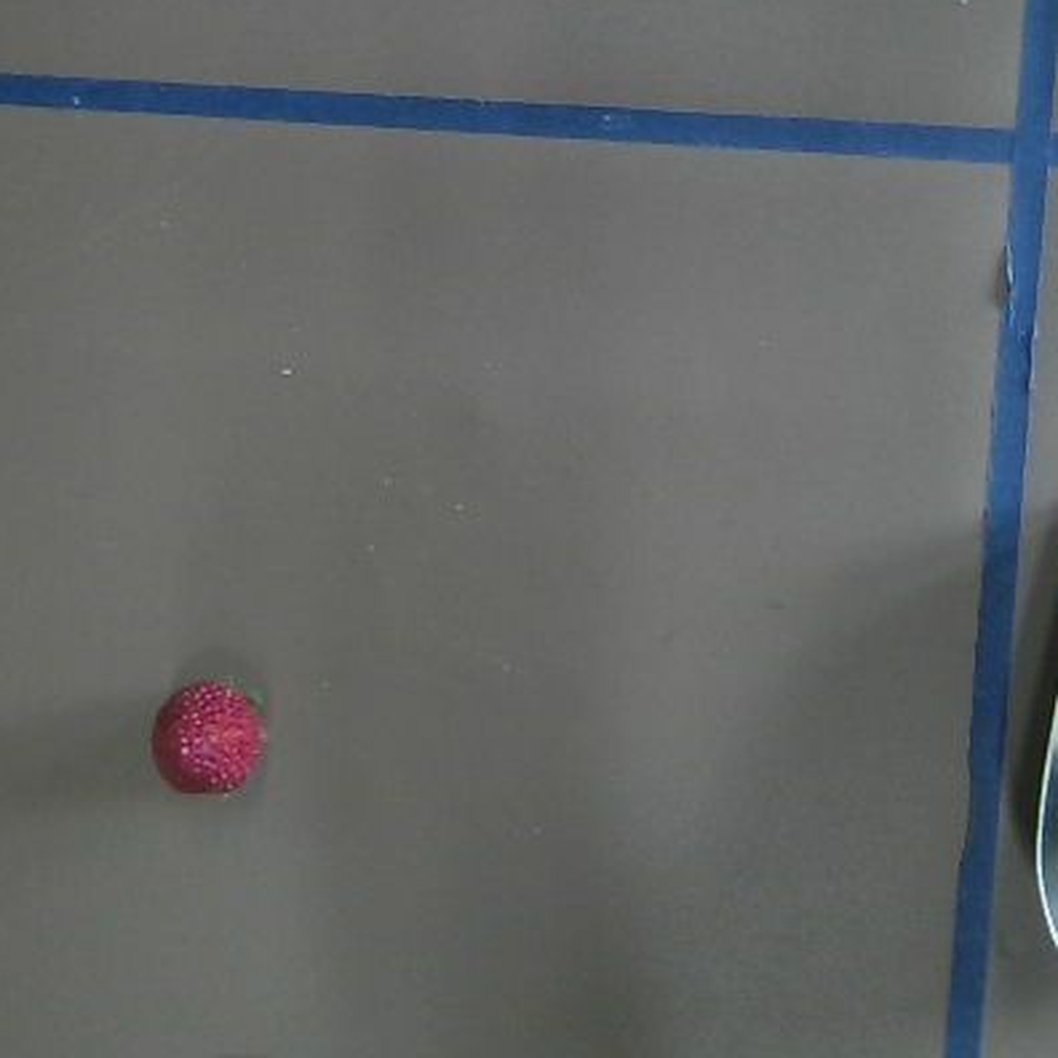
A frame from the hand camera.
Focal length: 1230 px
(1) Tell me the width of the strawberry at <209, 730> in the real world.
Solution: The strawberry at <209, 730>: about 3.1 centimeters.
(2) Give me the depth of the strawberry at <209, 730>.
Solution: About 34.8 centimeters.
